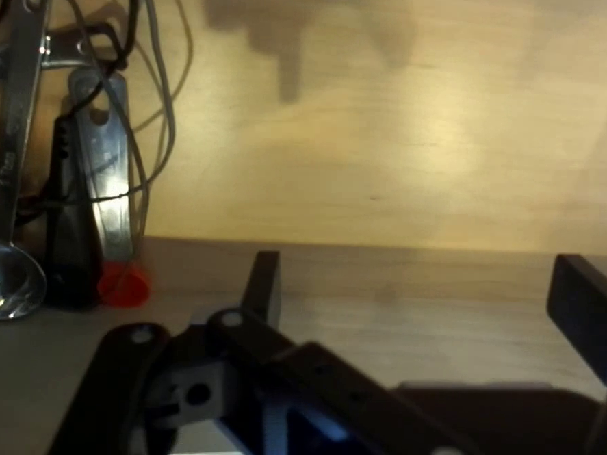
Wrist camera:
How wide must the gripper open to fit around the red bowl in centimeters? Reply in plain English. The width of the red bowl is 2.3 cm.
